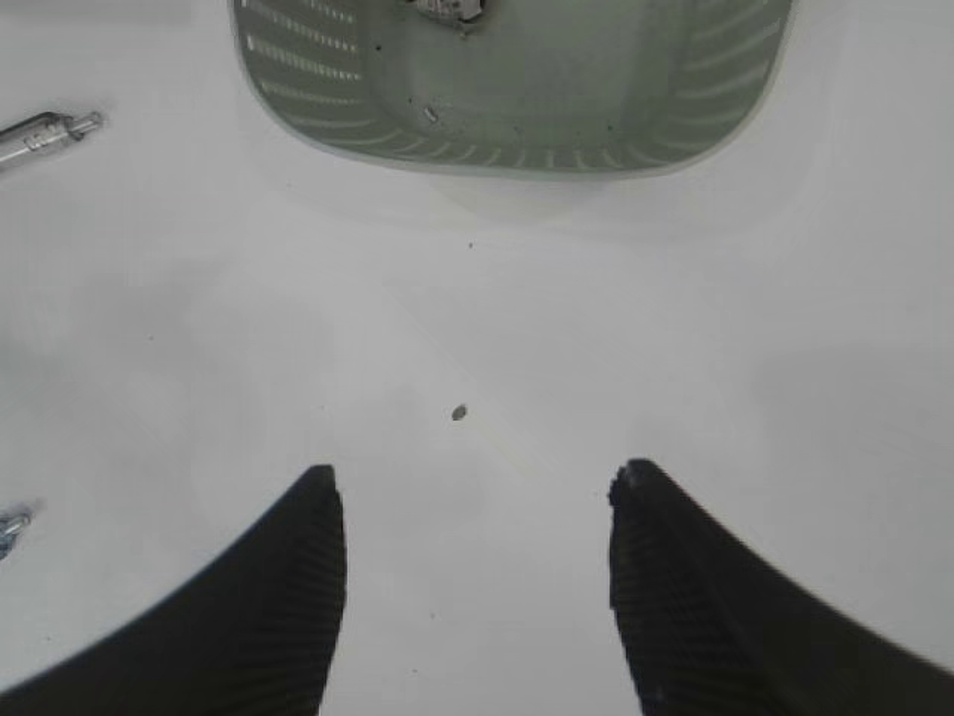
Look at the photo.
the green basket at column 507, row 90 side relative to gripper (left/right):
right
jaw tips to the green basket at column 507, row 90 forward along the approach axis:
20 centimetres
